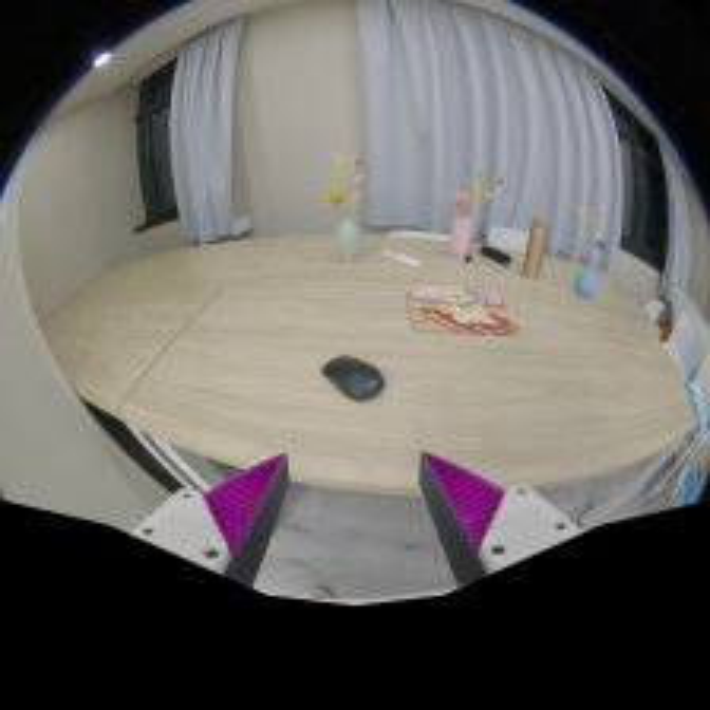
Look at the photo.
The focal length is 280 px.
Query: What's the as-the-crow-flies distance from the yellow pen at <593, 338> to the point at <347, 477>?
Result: no yellow pen visible
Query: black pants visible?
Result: no
